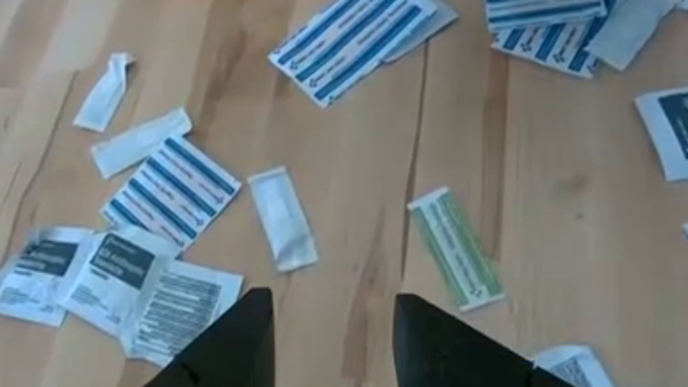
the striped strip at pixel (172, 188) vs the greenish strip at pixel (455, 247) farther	The striped strip.
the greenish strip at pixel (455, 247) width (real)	21 mm.
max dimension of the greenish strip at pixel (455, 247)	61 mm.
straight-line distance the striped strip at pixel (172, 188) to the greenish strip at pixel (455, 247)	157 mm.
